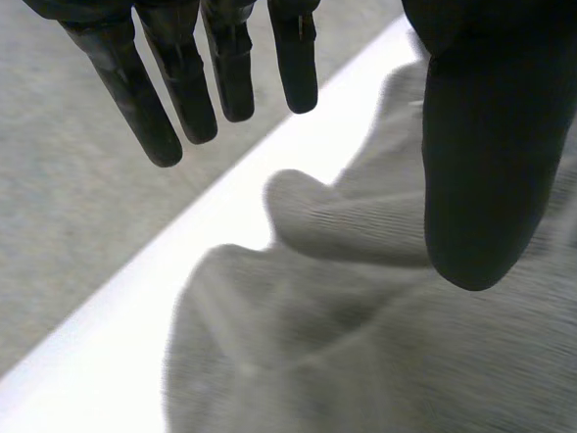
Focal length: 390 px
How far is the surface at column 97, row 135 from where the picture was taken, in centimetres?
~62.6cm

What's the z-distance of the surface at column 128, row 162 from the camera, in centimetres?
~65.4cm

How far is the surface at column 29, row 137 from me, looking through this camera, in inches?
~22.9in

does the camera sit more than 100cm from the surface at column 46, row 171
No

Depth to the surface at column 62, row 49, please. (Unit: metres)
~0.588m

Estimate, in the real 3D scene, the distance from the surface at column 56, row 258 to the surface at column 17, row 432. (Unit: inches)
~10.0in

